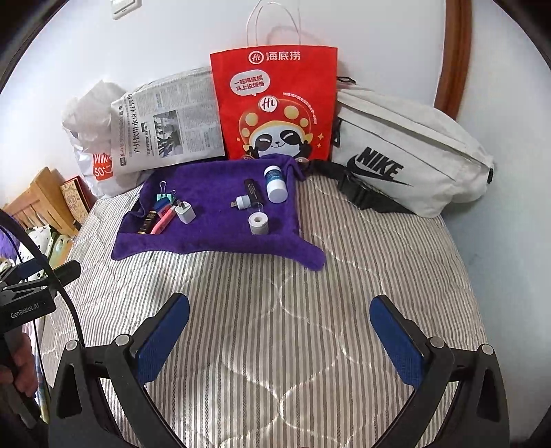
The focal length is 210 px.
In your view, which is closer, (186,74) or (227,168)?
(186,74)

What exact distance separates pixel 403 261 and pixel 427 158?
0.18 metres

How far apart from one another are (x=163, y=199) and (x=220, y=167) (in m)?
0.14

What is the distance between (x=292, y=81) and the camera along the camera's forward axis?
0.32 meters

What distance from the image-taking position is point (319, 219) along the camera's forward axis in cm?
36.9

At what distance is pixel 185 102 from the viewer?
0.34 m

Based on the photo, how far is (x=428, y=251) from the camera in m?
0.31

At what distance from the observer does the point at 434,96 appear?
0.36 metres

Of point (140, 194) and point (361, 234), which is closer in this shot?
point (361, 234)

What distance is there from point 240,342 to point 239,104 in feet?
1.34

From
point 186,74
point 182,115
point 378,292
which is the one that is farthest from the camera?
point 182,115

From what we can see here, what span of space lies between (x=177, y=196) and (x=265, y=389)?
0.40 metres

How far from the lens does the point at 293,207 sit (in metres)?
0.34

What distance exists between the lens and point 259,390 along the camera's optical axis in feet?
0.67

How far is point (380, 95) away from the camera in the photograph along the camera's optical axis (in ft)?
0.96

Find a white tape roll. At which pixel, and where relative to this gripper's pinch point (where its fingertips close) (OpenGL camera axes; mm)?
(258,222), offset (-32, 54, -195)

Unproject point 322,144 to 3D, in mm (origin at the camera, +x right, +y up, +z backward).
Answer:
(93, 190, -418)

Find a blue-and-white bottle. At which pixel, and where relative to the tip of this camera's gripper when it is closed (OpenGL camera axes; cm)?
(275, 184), offset (-0.7, 12.5, -24.3)

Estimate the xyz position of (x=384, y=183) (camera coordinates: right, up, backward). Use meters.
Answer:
(0.205, 0.097, -0.368)

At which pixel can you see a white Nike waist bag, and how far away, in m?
[406, 155], 0.305 m

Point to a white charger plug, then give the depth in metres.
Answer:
(185, 213), 0.354 metres

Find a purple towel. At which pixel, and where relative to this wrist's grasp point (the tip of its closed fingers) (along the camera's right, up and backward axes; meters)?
(214, 241), offset (-0.099, 0.025, -0.179)
